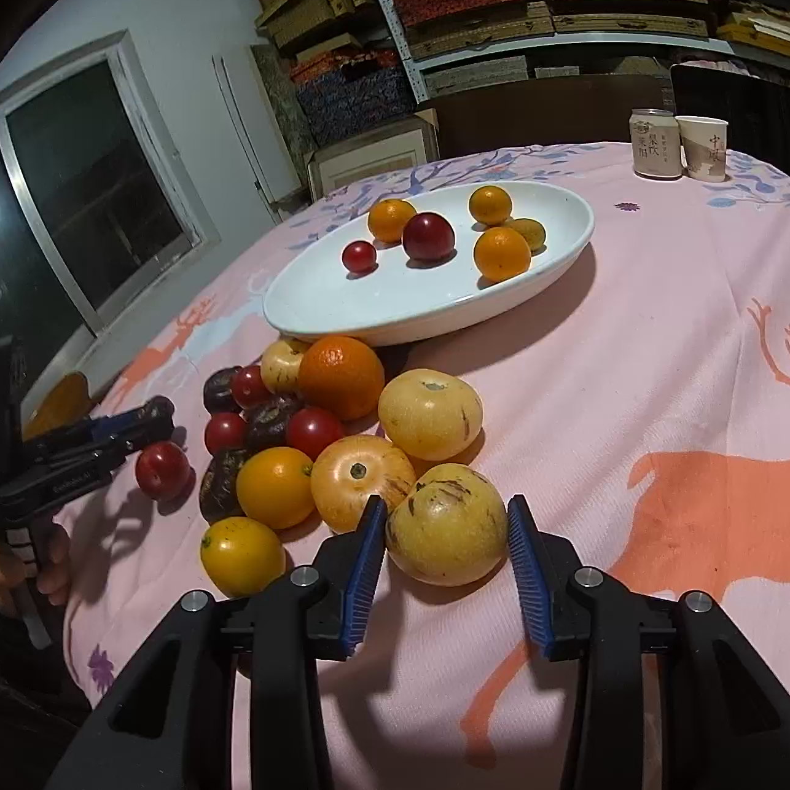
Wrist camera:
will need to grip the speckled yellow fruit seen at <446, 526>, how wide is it 3.9 centimetres
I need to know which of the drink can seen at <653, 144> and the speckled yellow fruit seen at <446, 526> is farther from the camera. the drink can
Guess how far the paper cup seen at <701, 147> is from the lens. 29.5 centimetres
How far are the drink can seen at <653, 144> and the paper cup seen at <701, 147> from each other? 6.6 centimetres
